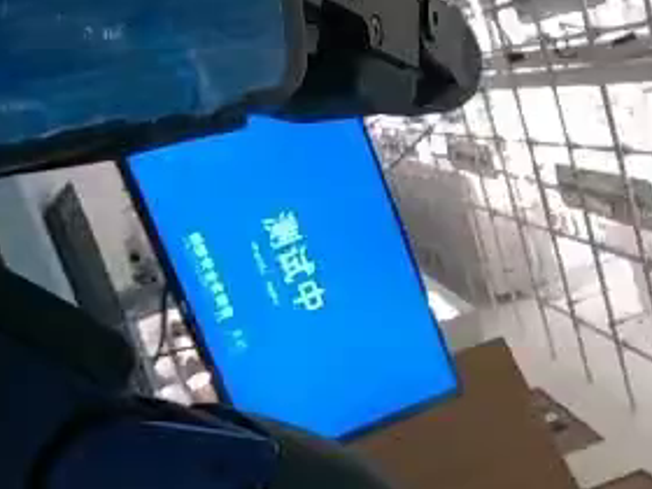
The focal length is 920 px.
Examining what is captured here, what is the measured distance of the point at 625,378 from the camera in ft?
15.707

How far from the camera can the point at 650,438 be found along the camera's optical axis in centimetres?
434.5

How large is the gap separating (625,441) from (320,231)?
3.542 metres

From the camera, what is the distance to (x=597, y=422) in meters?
4.653

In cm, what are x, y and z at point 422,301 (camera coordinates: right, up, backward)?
(14.1, -8.4, -134.7)

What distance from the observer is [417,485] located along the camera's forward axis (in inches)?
140.27

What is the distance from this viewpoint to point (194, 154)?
4.111ft

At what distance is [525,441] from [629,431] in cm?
99.2

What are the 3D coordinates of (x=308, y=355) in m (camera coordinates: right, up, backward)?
(-0.026, -0.160, -1.318)

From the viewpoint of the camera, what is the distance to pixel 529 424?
3.784 metres

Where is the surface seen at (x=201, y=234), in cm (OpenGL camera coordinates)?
(-17.3, 1.4, -126.7)

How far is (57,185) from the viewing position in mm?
1239

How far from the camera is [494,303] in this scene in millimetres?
5808

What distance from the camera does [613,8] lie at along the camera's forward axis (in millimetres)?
4124
